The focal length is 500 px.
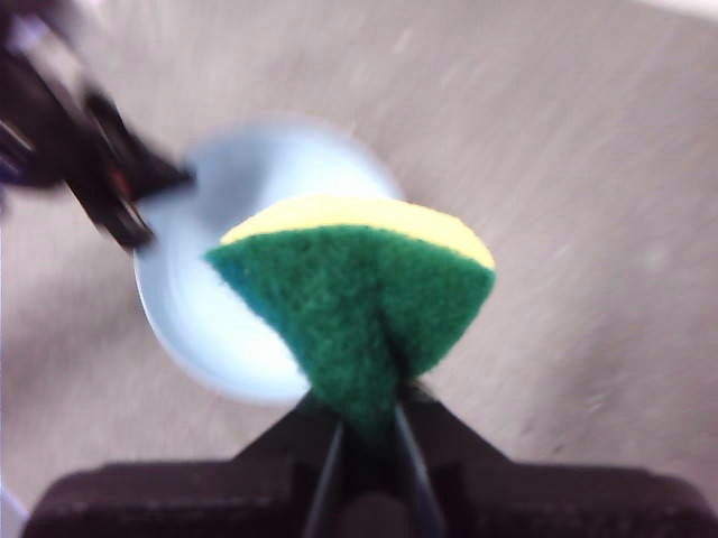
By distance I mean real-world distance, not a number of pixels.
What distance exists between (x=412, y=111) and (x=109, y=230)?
13.03 inches

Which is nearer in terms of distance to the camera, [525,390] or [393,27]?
[525,390]

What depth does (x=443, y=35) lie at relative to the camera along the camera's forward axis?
1.965 feet

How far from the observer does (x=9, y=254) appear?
50.5 cm

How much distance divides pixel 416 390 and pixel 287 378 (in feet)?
1.013

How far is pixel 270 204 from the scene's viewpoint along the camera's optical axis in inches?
19.38

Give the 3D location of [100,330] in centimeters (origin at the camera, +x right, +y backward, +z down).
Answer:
(-23.7, -45.0, 5.5)

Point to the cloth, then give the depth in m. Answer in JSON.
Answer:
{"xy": [359, 304], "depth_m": 0.100}

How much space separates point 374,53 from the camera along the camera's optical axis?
1.955 feet

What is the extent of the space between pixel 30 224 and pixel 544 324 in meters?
0.509

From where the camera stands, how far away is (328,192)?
19.61 inches

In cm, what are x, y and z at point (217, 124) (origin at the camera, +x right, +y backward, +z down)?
(-16.7, -56.1, -15.8)

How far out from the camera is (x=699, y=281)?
0.410 metres

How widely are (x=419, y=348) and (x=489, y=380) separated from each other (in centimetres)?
30.0

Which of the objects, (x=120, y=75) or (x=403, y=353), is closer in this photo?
(x=403, y=353)

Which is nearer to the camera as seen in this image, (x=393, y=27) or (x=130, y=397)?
(x=130, y=397)

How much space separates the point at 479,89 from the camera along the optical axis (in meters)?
0.549

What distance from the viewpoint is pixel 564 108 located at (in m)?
0.522
